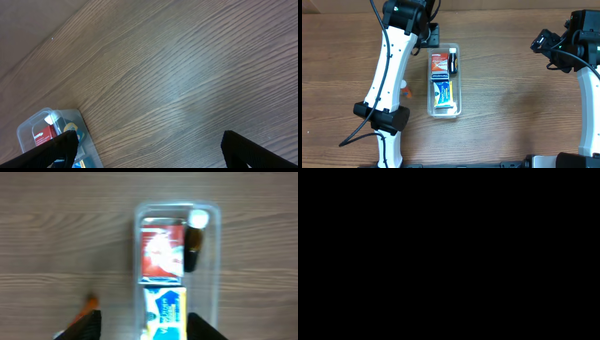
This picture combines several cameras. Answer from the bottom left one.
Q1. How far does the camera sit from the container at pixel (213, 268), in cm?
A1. 37.4 centimeters

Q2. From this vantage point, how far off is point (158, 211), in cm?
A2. 35.4 centimeters

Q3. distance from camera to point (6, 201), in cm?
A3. 33.4 centimeters

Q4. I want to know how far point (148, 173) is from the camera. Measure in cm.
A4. 34.6 centimeters

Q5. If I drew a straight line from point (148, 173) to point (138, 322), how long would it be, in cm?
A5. 31.7 centimeters

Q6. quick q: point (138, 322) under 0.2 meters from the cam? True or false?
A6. false

